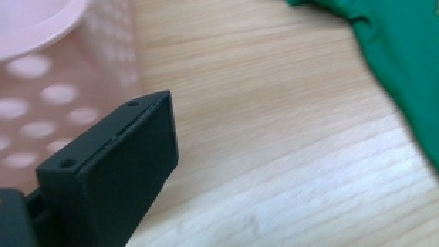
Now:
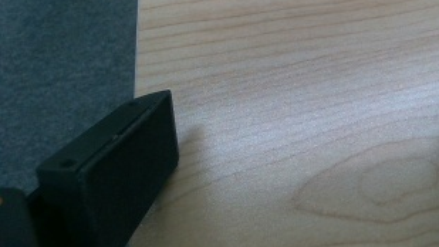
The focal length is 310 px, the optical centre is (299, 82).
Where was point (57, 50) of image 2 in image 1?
out of view
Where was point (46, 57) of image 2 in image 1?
out of view
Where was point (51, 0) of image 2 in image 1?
out of view
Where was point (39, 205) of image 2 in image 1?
on the gripper
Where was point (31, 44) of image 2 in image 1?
out of view
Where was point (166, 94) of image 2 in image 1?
on the gripper
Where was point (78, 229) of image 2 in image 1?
on the gripper
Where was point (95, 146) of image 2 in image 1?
on the gripper
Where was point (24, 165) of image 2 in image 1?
out of view
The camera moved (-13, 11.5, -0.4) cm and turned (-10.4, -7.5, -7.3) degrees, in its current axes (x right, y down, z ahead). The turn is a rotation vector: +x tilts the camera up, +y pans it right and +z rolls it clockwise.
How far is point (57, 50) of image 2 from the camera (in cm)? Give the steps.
Same point in image 1: out of view, so can't triangulate
Estimated depth ≈ 91.1 cm
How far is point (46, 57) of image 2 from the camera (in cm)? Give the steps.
Same point in image 1: out of view, so can't triangulate
Estimated depth ≈ 89.9 cm
